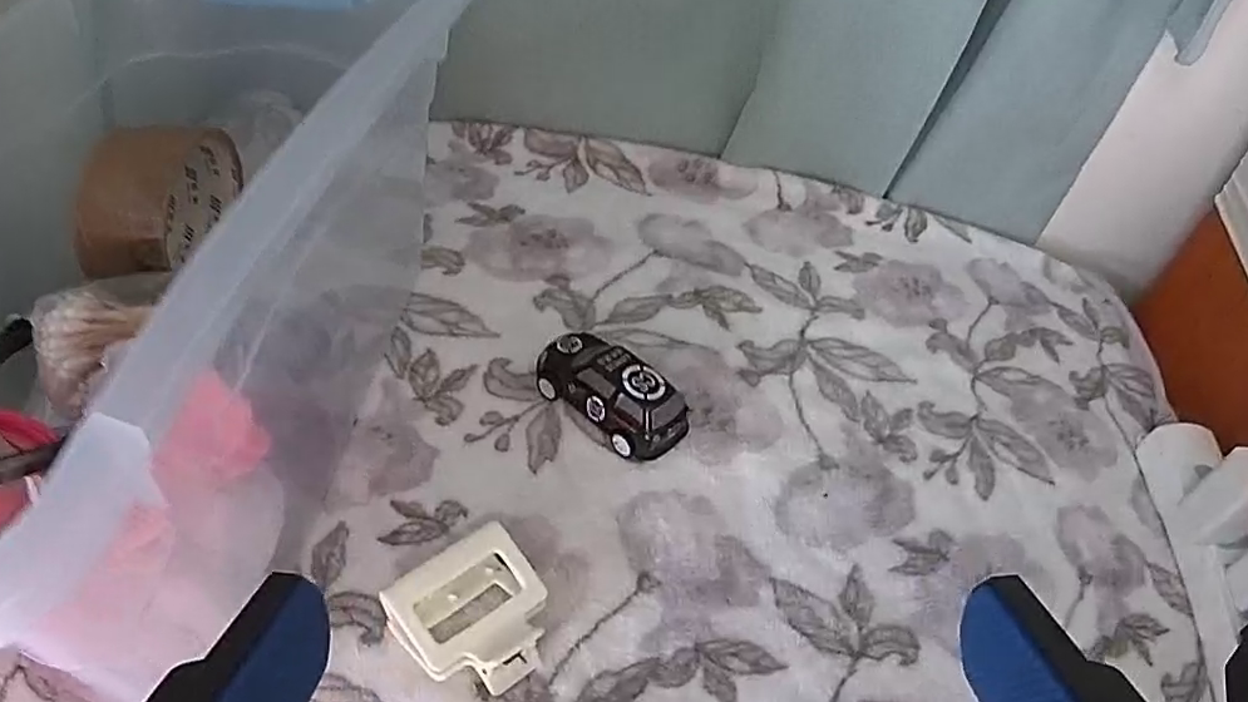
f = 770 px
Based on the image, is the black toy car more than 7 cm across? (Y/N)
N
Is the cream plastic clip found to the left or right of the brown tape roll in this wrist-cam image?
right
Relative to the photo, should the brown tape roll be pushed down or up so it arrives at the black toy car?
down
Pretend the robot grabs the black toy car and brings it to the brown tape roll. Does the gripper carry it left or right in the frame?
left
